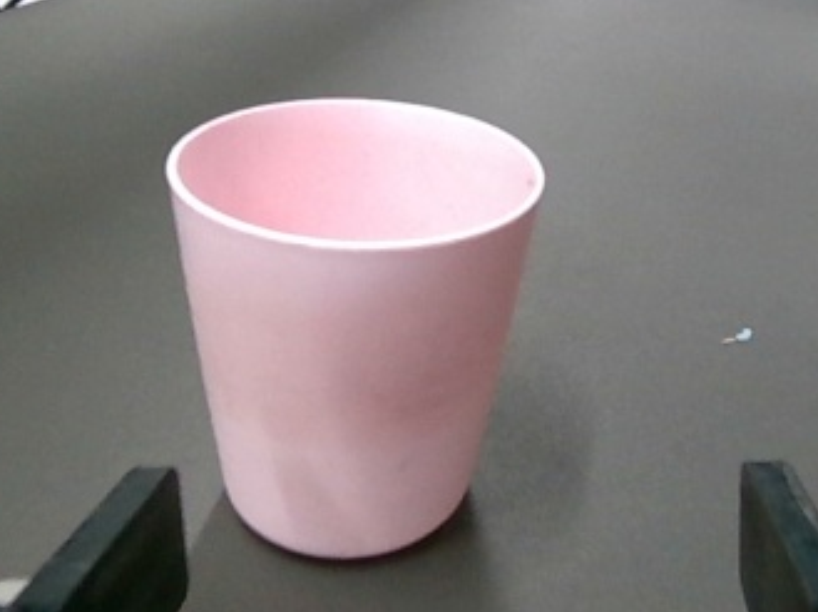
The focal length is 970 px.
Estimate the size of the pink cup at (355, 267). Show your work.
Physical span: about 10.0 cm
Edges: (355, 100), (355, 556)
Span in pixels = 556 - 100 = 456 px
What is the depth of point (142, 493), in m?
0.141
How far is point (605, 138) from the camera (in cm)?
46.4
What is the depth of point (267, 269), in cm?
16.7
